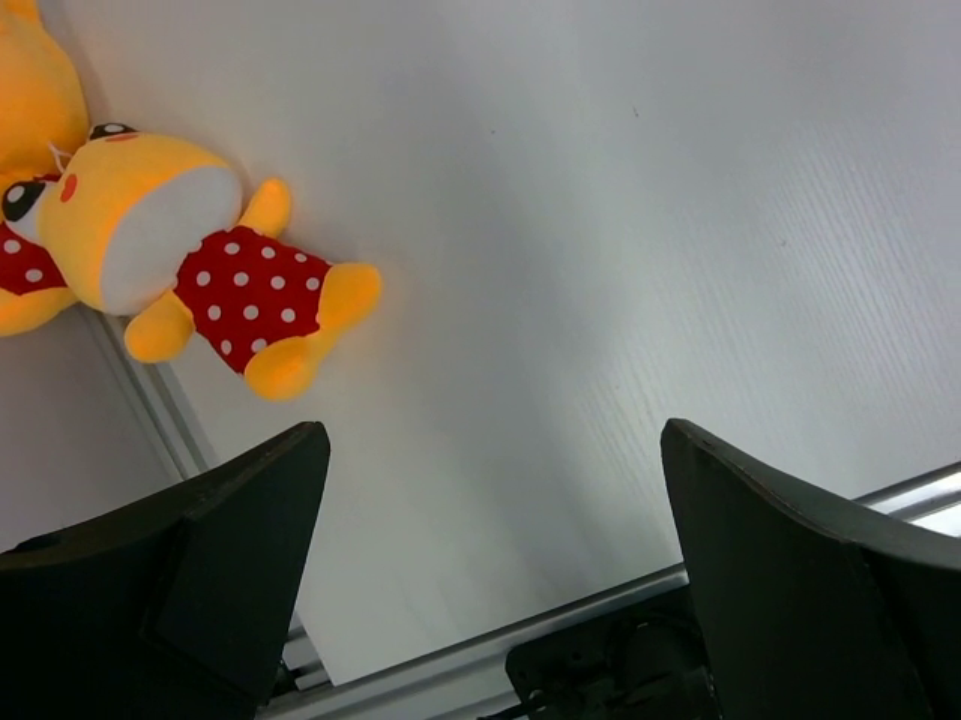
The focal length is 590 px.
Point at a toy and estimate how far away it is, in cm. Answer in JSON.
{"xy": [147, 236], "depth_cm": 31.0}
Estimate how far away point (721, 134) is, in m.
0.34
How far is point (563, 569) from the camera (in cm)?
39.4
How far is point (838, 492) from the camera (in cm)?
36.6
